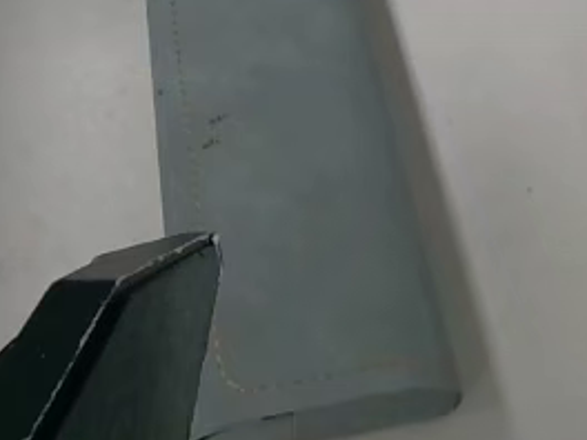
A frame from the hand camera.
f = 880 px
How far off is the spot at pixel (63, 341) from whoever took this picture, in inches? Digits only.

2.9

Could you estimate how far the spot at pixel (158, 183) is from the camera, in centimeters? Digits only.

23.5

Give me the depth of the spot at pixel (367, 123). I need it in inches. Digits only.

8.9

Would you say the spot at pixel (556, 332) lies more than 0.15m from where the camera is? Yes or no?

Yes.

